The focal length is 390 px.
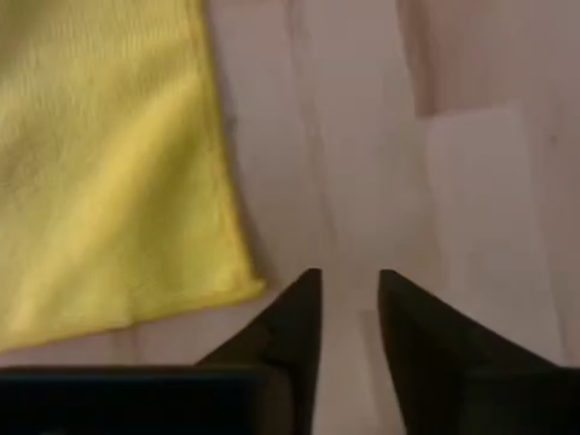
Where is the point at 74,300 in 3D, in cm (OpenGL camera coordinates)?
(-7.9, -3.1, -14.9)

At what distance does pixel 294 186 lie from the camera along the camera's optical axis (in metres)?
0.149

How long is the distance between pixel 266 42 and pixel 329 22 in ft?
0.083

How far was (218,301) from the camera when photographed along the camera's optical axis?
5.82 inches

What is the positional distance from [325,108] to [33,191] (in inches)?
4.40

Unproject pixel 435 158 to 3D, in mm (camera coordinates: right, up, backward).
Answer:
(57, 23, -149)

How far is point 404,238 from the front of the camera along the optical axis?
14.9 centimetres

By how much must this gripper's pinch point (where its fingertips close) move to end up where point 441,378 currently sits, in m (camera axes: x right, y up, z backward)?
(0.006, -0.007, 0.046)

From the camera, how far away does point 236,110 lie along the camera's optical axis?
149mm

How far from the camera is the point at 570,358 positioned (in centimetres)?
14.9

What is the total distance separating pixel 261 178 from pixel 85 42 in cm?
8.1

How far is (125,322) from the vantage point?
149mm

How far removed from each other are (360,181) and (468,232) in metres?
0.047

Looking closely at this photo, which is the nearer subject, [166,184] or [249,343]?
[249,343]

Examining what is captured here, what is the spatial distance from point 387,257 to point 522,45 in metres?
0.101

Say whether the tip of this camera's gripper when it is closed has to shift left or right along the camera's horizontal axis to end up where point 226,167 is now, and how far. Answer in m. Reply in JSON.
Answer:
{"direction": "left", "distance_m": 0.042}

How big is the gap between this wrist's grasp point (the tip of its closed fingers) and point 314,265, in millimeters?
42

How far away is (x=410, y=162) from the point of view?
0.488 ft

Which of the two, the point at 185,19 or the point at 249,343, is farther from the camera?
the point at 185,19

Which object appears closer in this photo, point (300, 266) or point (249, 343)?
point (249, 343)

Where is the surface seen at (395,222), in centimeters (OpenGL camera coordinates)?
(4.1, -0.2, -14.9)

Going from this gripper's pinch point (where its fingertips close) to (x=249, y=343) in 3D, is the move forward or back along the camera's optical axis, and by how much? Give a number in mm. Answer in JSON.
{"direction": "back", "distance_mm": 44}

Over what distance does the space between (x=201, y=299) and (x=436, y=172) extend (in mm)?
102

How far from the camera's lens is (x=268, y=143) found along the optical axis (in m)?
0.149

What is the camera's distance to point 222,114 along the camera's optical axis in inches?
5.87
